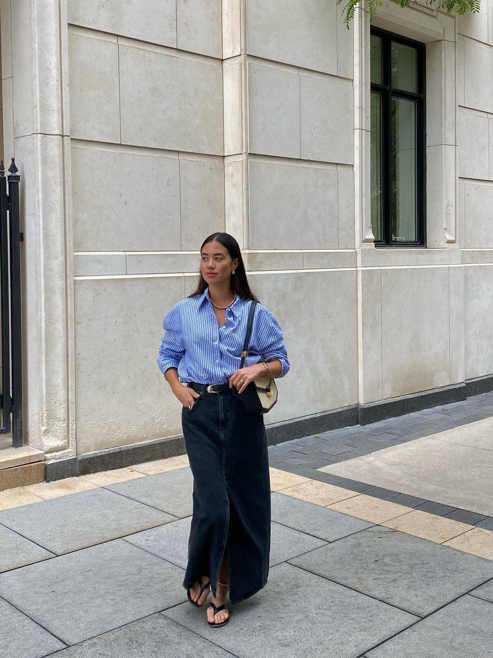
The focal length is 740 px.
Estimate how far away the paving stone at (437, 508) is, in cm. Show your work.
Endpoints: (415, 507), (454, 509)
Real size ≈ 29.2 cm
Size in the image = √((454 - 415)² + (509 - 507)²) = 39 px
Depth = focal length · real size / size in the image = 740 · 29.2 / 39 = 554.1 cm
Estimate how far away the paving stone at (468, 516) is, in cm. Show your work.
Endpoints: (442, 515), (489, 518)
Real size ≈ 33.2 cm
Size in the image = √((489 - 442)² + (518 - 515)²) = 47 px
Depth = focal length · real size / size in the image = 740 · 33.2 / 47 = 522.7 cm
